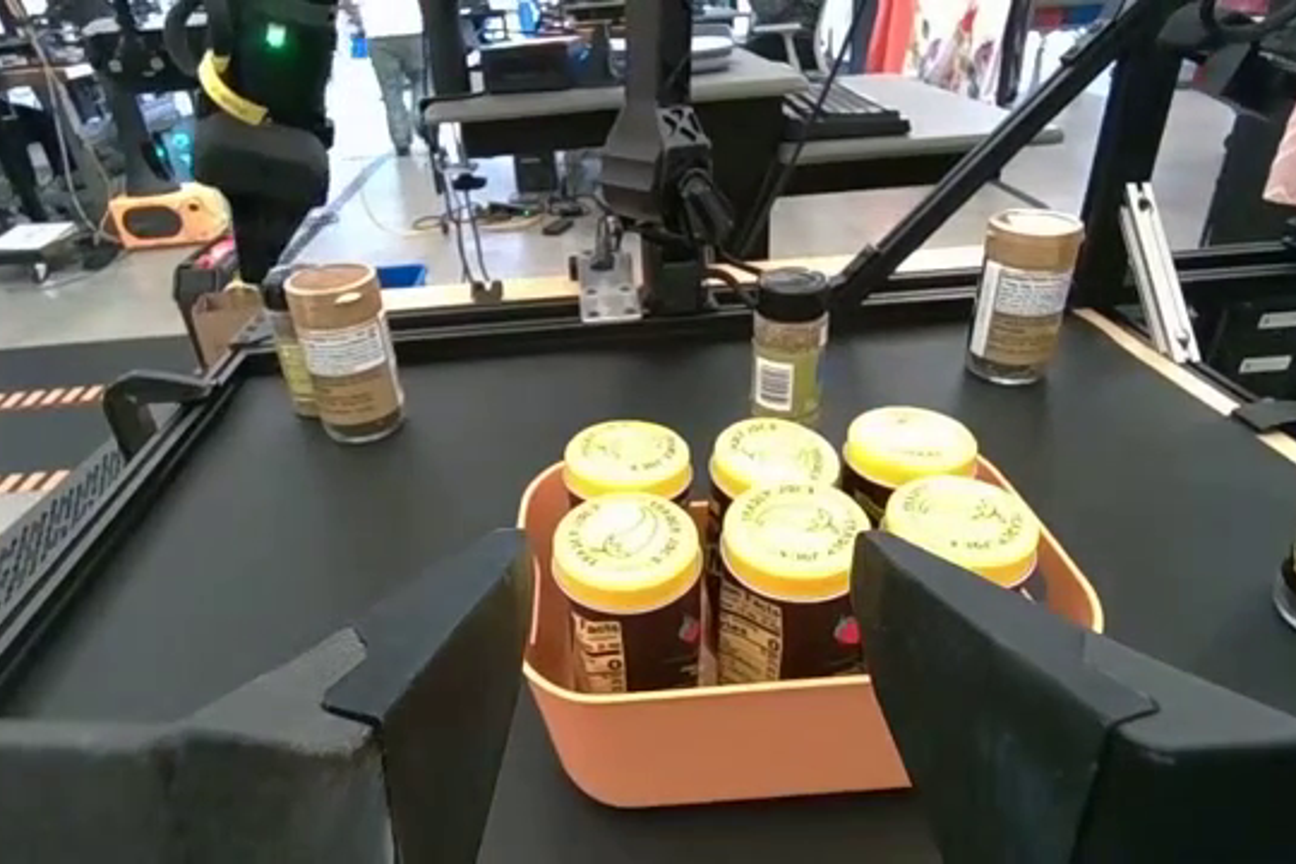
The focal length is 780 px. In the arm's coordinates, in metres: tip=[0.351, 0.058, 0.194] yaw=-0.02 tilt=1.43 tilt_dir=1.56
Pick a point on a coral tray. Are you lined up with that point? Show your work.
Coral tray: at (687, 745)
Going straight down, the gripper lands: below the image
Error right in the image: about -0.002 m
Error up in the image: about 0.093 m
Image right, in the arm's axes = (cos(yaw), sin(yaw)) = (cos(-0.02), sin(-0.02)) = (1.000, -0.020)
Image up, in the arm's axes = (-sin(yaw), cos(yaw)) = (0.020, 1.000)
Move = error right * image right + error up * image up = -0.002 * (1.000, -0.020) + 0.093 * (0.020, 1.000) = (0.000, 0.093) m
Target = tip + move = (0.351, 0.058) + (0.000, 0.093) = (0.351, 0.151) m
Distance to move = sqrt(0.000^2 + 0.093^2) = 0.093 m
Lined up (within 0.02 m)? 0.093 >= 0.02, so no
